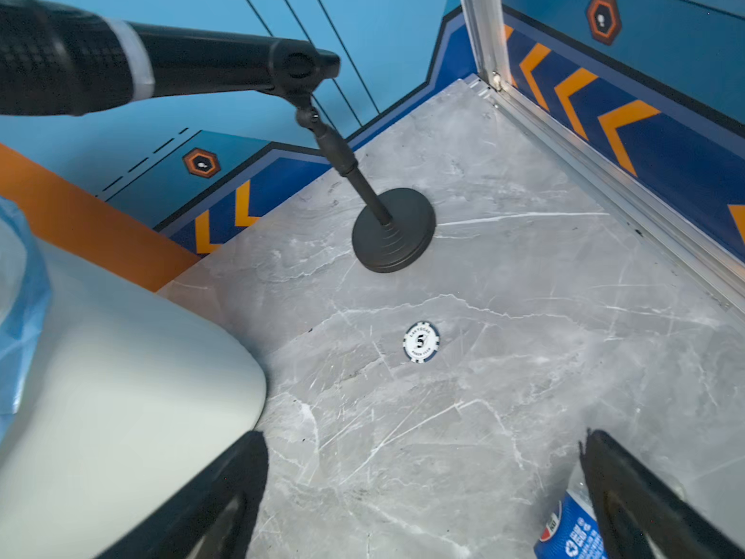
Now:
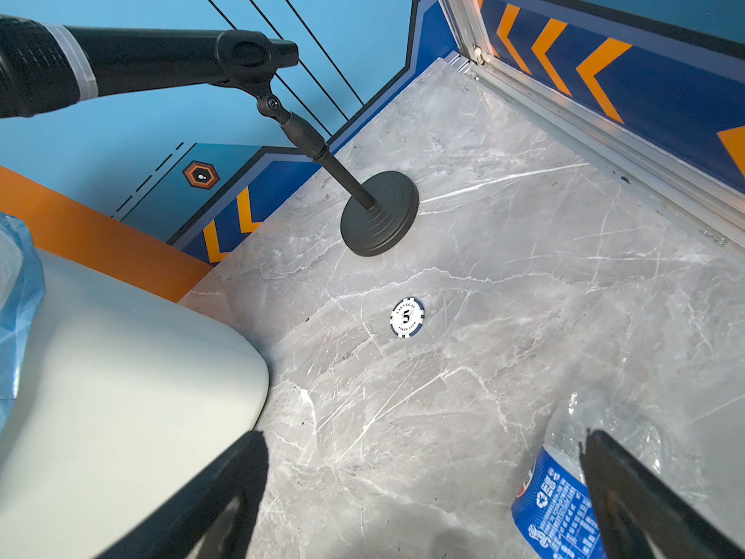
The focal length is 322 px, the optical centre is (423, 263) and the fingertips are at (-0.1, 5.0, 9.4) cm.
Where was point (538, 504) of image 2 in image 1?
[567, 552]
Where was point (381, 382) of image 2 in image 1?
[392, 406]
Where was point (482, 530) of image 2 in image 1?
out of view
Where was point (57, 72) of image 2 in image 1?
[115, 73]
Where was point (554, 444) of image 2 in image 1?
[583, 493]
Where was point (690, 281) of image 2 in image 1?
[700, 342]
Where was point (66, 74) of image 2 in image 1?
[123, 75]
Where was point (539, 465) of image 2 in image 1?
[566, 513]
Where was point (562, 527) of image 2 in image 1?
out of view
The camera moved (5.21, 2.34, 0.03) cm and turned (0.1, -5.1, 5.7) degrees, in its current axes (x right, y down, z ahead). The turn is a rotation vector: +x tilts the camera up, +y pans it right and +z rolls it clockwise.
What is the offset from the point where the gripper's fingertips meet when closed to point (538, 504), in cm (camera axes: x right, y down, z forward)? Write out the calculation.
Same point in image 1: (567, 552)
Lens distortion: small
Without the rotation = (567, 552) rotated by (-0.1, 5.1, -5.7) degrees = (633, 549)
Parallax in x = 633 − 538 = 95 px
Pixels from centre = 633 − 423 = 210 px
Depth = (focal length × move right − pixels from centre × move ahead) / parallax = (322 × 5.21 − 210 × 0.03) / 95 = (1677.62 − 6.3) / 95 = 1671.32 / 95 = 17.6 cm
Right of the camera ≈ 6.3 cm
Down from the camera ≈ 12.3 cm
From the fingertips = (right, down, depth) − fingertips = (6.3, 12.3, 17.6) − (-0.1, 5.0, 9.4) = (6.4, 7.3, 8.2) cm
If I closed now, would that point be between the fingertips? no
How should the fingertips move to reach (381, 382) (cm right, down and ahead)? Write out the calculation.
Same point in image 1: (392, 406)
Lens distortion: small
Without the rotation = (392, 406) rotated by (-0.1, 5.1, -5.7) degrees = (435, 407)
Parallax in x = 435 − 381 = 54 px
Pixels from centre = 435 − 423 = 12 px
Depth = (focal length × move right − pixels from centre × move ahead) / parallax = (322 × 5.21 − 12 × 0.03) / 54 = (1677.62 − 0.36) / 54 = 1677.26 / 54 = 31.1 cm
Right of the camera ≈ -4.0 cm
Down from the camera ≈ 10.8 cm
From the fingertips = (right, down, depth) − fingertips = (-4.0, 10.8, 31.1) − (-0.1, 5.0, 9.4) = (-3.9, 5.8, 21.7) cm
If I closed now, would that point be between the fingertips? no
